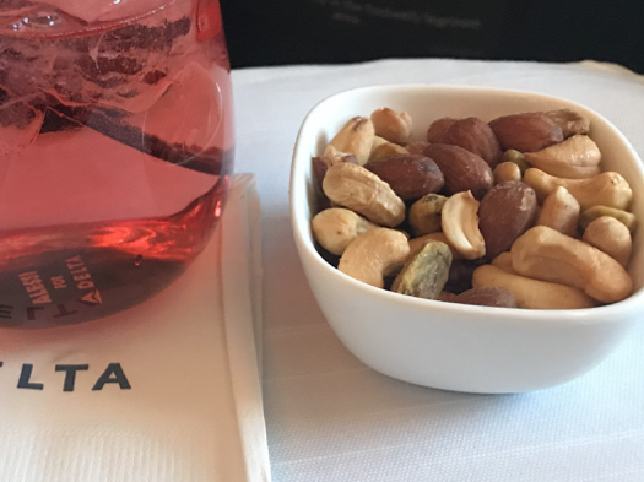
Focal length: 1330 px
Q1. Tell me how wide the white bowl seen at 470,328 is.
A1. 7.7 centimeters

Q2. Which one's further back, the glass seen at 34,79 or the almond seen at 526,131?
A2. the almond

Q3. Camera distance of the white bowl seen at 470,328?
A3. 26.7 centimeters

